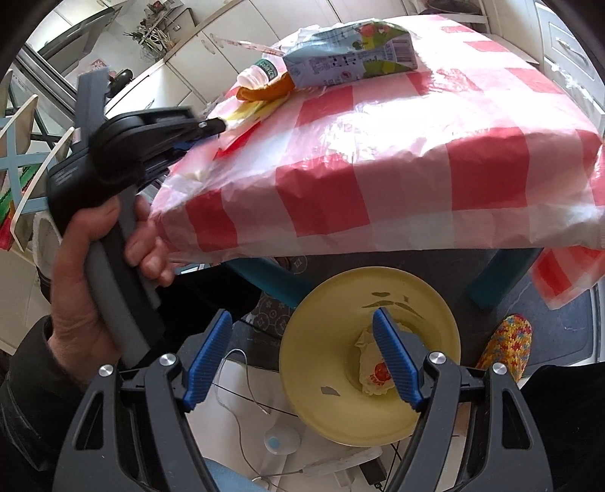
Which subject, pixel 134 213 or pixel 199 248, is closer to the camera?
pixel 134 213

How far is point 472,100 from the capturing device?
0.101 m

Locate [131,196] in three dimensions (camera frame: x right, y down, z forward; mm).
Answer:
(-119, -40, 126)

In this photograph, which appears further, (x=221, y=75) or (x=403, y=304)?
(x=221, y=75)

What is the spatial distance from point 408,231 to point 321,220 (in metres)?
0.058

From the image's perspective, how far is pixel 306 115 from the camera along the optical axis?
18.1cm

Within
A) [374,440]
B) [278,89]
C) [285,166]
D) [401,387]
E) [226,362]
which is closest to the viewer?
[401,387]

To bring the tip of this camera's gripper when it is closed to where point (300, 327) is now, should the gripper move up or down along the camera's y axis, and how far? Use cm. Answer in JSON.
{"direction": "down", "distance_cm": 6.2}

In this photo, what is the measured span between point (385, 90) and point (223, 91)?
1.624 metres

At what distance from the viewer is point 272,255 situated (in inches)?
7.46

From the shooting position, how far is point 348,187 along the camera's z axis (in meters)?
0.132

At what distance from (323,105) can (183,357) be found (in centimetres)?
21.1

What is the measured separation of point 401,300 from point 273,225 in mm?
250

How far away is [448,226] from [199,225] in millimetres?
205

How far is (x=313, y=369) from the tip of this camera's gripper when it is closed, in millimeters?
237

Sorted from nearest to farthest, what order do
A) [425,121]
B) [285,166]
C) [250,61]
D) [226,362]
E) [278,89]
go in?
1. [425,121]
2. [285,166]
3. [278,89]
4. [226,362]
5. [250,61]

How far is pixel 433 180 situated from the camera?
0.110 meters

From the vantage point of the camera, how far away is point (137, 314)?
11.8 centimetres

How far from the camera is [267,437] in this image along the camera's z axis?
422 millimetres

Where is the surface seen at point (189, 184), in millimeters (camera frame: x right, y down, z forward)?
(-122, -74, 223)

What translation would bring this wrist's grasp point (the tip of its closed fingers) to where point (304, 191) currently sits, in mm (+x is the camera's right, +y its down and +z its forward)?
(0, -75, 14)

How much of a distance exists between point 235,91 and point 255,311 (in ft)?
1.845

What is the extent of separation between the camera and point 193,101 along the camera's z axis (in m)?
1.256

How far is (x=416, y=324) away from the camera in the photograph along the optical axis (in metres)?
0.373

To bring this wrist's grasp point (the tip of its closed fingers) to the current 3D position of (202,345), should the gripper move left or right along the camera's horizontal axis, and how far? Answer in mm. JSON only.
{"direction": "left", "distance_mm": 44}

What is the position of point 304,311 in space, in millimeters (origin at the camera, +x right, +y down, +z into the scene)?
(3, 75, 298)

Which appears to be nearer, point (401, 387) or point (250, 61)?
point (401, 387)
